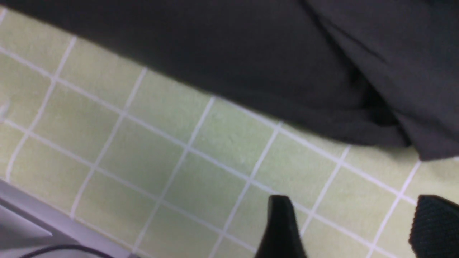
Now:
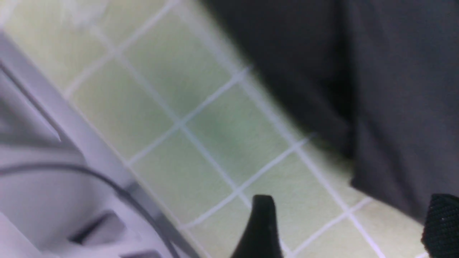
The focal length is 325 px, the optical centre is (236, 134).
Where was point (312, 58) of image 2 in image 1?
[179, 64]
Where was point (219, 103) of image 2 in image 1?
[124, 126]
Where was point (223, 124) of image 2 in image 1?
[134, 140]
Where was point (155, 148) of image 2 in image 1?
[90, 181]
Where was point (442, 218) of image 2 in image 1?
on the gripper
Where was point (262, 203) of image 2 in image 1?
on the gripper
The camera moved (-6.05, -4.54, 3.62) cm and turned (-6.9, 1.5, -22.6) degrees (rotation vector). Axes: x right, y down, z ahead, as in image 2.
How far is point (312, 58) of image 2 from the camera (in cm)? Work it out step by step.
Same point in image 1: (179, 64)
Lens distortion: small
Corrected for the turn = (179, 64) rotated by (6.9, -1.5, 22.6) degrees = (209, 3)
Parallax in x = 209 - 312 = -103 px
Pixels from centre = 209 - 236 = -27 px
Depth = (focal length · move right - pixels from centre · move ahead) / parallax = (325 · (-6.05) - (-27) · 3.62) / (-103) = (-1966.25 - (-97.74)) / (-103) = -1868.51 / (-103) = 18.1 cm
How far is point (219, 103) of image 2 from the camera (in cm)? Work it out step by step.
Same point in image 1: (124, 126)
Lens distortion: small
Corrected for the turn = (124, 126) rotated by (6.9, -1.5, 22.6) degrees = (132, 42)
Parallax in x = 132 - 219 = -87 px
Pixels from centre = 132 - 236 = -104 px
Depth = (focal length · move right - pixels from centre · move ahead) / parallax = (325 · (-6.05) - (-104) · 3.62) / (-87) = (-1966.25 - (-376.48)) / (-87) = -1589.77 / (-87) = 18.3 cm
